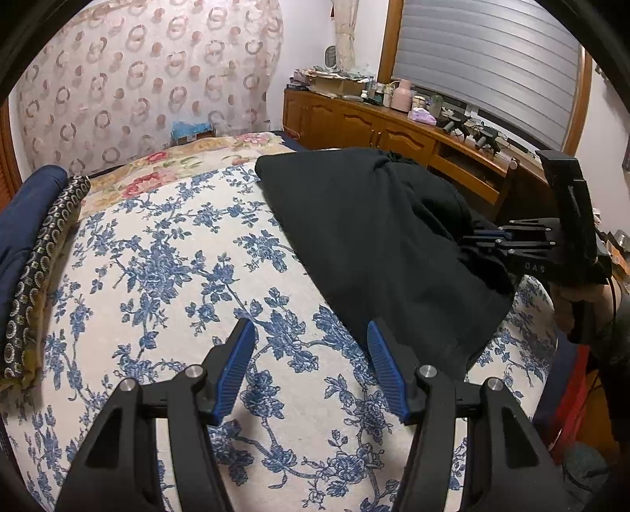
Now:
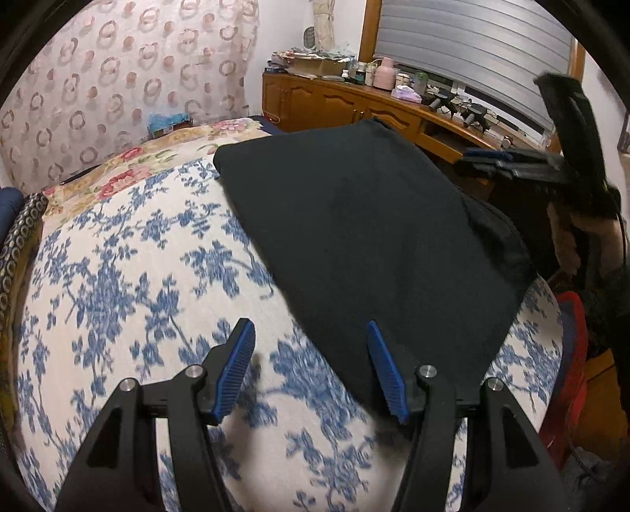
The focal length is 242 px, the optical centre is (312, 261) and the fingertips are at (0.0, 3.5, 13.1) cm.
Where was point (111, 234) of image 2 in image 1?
[162, 218]
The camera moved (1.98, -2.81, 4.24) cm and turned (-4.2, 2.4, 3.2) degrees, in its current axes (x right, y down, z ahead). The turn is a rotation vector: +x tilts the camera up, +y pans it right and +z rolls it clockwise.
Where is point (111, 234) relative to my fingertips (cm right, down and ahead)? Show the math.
Match in image 1: (162, 218)
Lens distortion: too large to triangulate
Depth ≈ 18.0 cm
Right of the camera ≈ -20.3 cm
Down from the camera ≈ -2.7 cm
From the fingertips = (right, down, depth) - fingertips = (-20.3, -2.7, 18.0) - (0.0, 3.5, 13.1) = (-20.3, -6.2, 4.9) cm
Would closing now pinch that exact spot? no
